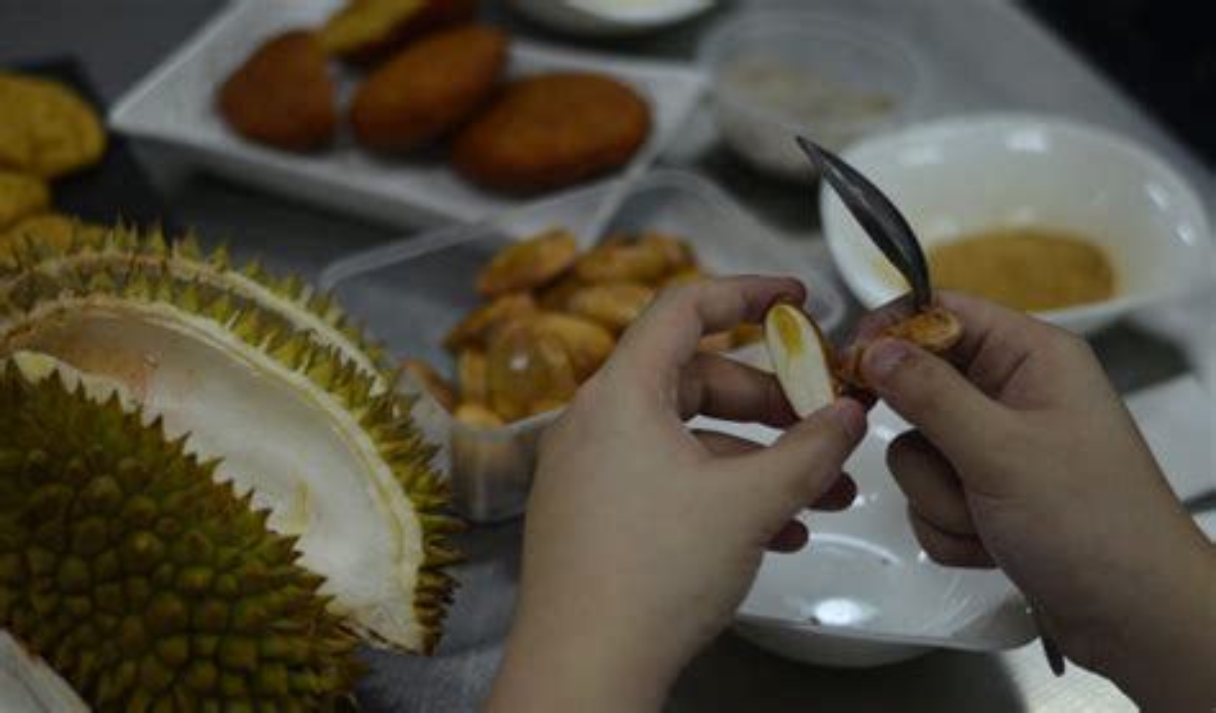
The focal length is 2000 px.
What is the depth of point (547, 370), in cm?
75.1
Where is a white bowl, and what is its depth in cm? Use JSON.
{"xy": [873, 580], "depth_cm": 71.8}
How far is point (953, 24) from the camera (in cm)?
102.7
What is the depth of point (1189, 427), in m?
0.771
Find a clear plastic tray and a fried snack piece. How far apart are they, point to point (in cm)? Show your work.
Clear plastic tray: at (455, 260), depth ~ 83.9 cm
Fried snack piece: at (552, 132), depth ~ 87.1 cm
Gap in the image plane ~ 7.0 cm
Depth gap = 87.1 - 83.9 = 3.2 cm
Distance = sqrt(gap in the image plane**2 + depth gap**2) = sqrt(7.0**2 + 3.2**2) = 7.7 cm
